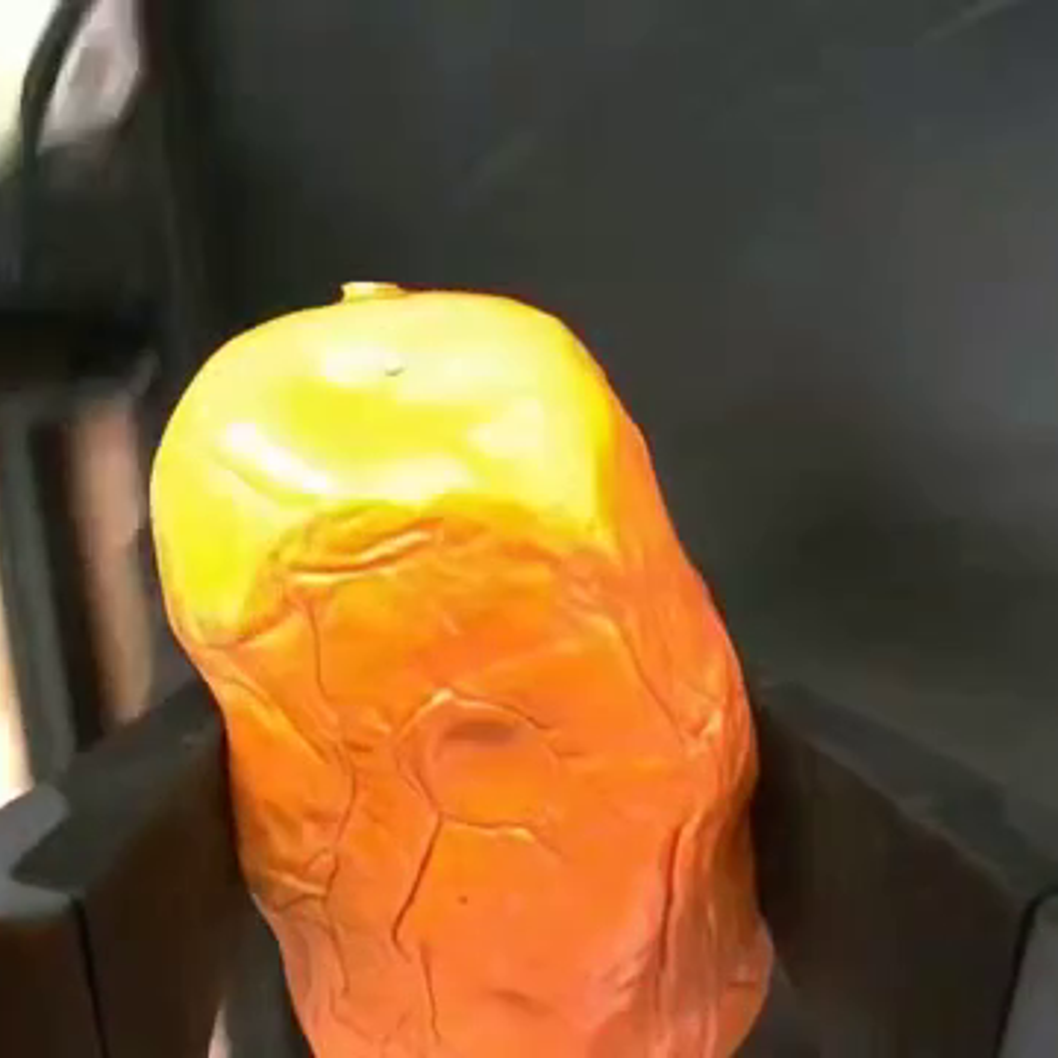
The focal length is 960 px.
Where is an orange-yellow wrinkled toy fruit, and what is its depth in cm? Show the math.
Pixel: (456, 648)
Endpoints: (229, 761), (717, 619)
Span in the image = sqrt((717 - 229)^2 + (761 - 619)^2) = 508 px
True span ≈ 4.7 cm
Distance from the camera = focal length * true span / span in the image = 960 * 4.7 / 508 = 8.9 cm
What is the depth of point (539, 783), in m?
0.08
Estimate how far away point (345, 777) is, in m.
0.08
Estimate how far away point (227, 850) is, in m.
0.09
